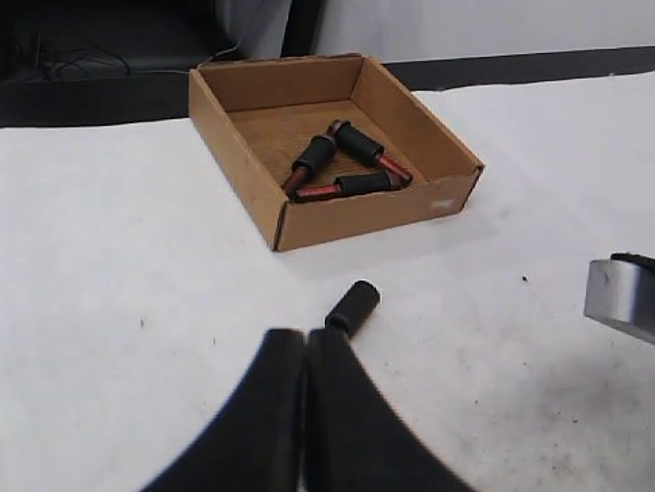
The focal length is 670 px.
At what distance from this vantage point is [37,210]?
1.263ft

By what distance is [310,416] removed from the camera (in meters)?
0.100

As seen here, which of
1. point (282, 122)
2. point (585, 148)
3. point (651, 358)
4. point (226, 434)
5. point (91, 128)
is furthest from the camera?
point (585, 148)

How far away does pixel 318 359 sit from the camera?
103 mm

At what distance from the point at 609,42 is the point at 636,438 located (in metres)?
0.675

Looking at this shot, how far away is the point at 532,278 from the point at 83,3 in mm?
2049

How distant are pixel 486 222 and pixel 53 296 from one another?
28.5cm

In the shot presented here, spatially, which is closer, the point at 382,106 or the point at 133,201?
the point at 133,201

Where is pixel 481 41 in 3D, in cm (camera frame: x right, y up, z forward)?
(25.0, 33.3, 108.4)

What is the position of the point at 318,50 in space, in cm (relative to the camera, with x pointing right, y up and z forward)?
(-2.0, 45.9, 154.6)

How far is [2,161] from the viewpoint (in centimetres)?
40.7

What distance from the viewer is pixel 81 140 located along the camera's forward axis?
0.441m

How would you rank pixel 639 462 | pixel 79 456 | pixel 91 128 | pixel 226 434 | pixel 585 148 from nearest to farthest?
pixel 226 434, pixel 79 456, pixel 639 462, pixel 91 128, pixel 585 148

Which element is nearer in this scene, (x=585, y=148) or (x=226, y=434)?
(x=226, y=434)

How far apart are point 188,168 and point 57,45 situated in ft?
5.496

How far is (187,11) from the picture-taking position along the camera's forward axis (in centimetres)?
218.0

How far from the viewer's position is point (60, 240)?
37.2 cm

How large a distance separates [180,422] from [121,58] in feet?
5.861

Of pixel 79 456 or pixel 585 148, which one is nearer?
pixel 79 456

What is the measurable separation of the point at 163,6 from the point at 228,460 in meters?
2.339

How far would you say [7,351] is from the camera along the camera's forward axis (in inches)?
12.40

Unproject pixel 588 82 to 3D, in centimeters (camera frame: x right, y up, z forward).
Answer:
(26.3, 16.6, 68.3)

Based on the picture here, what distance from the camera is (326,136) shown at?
1.550 feet
